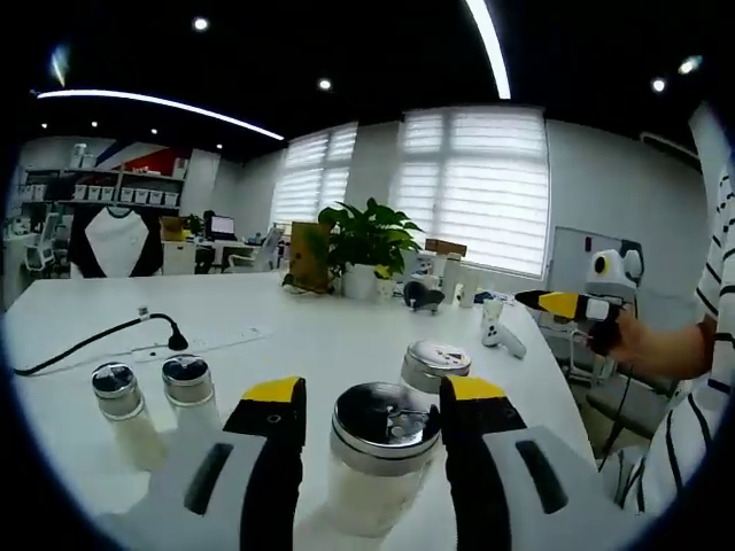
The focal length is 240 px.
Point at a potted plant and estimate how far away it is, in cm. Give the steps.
Location: (369, 238)
Edges: (327, 257), (412, 239)
Span in the image = sqrt((412 - 327)**2 + (257 - 239)**2) = 87 px
True span ~ 30.4 cm
Depth = focal length * true span / span in the image = 240 * 30.4 / 87 = 83.9 cm
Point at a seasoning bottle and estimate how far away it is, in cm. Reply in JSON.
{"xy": [384, 439], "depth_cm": 8.2}
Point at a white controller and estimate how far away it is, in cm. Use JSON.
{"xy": [496, 333], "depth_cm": 52.6}
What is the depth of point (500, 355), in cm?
47.7
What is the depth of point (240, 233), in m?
4.492
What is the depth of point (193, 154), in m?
3.311
